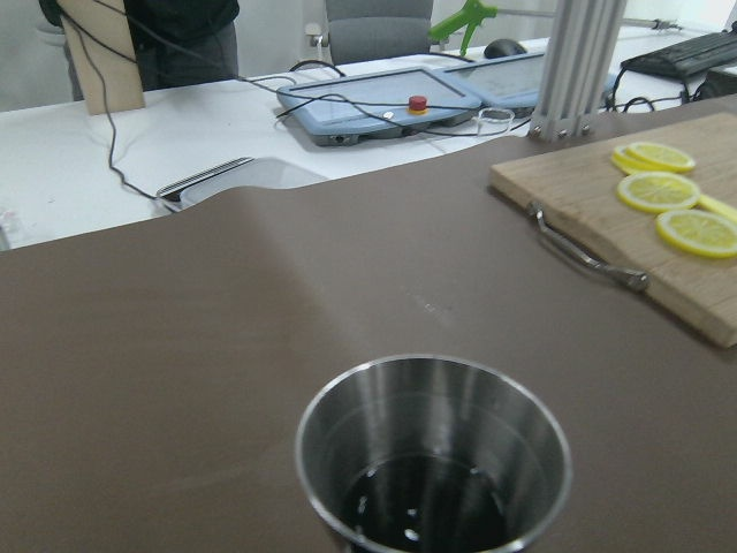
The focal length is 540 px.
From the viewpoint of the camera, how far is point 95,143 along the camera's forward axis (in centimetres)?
82.1

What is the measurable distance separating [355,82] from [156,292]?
711 mm

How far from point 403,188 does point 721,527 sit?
0.336 m

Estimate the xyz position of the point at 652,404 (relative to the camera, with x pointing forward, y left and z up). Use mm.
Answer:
(284, -150, -67)

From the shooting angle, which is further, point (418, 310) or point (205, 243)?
point (205, 243)

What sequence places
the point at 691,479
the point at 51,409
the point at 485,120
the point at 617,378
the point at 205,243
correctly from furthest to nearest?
the point at 485,120, the point at 205,243, the point at 617,378, the point at 51,409, the point at 691,479

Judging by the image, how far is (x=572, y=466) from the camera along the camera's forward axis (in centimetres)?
25.5

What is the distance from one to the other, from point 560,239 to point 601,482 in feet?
0.657

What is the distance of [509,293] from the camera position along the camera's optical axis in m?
0.360

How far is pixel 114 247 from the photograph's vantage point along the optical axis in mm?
400

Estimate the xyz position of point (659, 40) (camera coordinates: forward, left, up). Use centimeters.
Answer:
(134.4, -73.1, 60.2)

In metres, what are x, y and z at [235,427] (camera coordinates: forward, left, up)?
(0.270, 0.067, -0.075)

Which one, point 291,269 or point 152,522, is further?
point 291,269

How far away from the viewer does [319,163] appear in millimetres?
768

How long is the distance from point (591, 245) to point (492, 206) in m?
0.092

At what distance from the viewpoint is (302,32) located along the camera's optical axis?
2298 millimetres

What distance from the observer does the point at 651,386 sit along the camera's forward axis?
295 mm

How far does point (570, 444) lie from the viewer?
0.868 ft

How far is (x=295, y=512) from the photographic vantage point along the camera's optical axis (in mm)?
235

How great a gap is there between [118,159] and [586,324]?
69.3 centimetres

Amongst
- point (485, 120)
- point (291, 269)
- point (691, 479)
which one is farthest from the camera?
point (485, 120)

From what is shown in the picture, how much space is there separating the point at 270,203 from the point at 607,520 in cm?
33.2

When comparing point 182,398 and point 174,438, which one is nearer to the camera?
point 174,438
